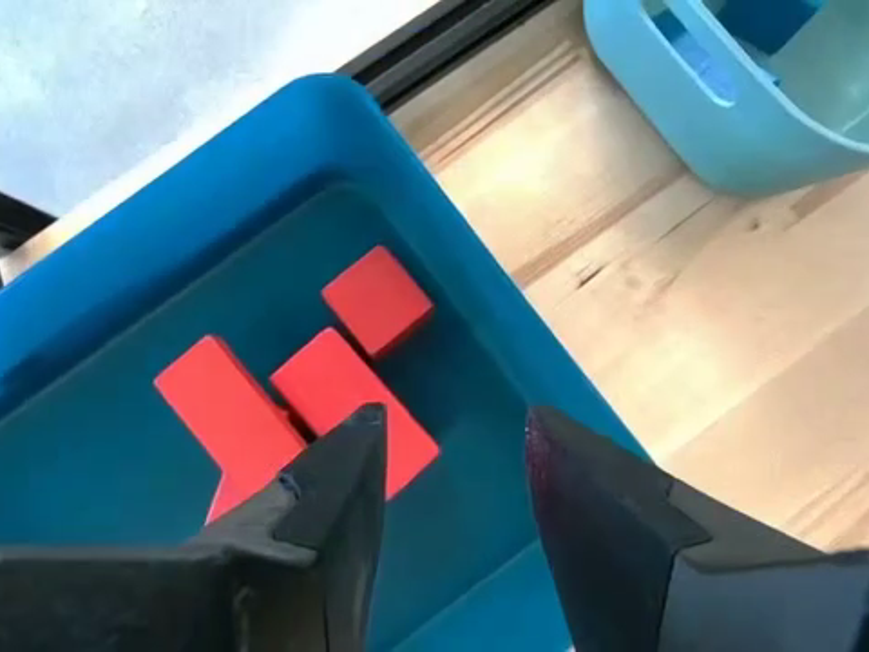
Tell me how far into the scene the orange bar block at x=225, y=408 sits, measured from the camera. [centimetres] 19.0 cm
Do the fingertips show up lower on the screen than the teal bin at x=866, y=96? yes
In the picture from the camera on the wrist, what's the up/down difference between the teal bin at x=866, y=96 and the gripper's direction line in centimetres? 6.5 cm up
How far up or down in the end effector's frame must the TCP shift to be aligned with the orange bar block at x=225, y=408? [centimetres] 3.3 cm down
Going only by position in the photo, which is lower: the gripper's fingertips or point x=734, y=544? point x=734, y=544
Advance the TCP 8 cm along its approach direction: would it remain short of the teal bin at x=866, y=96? yes
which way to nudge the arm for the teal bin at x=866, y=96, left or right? right
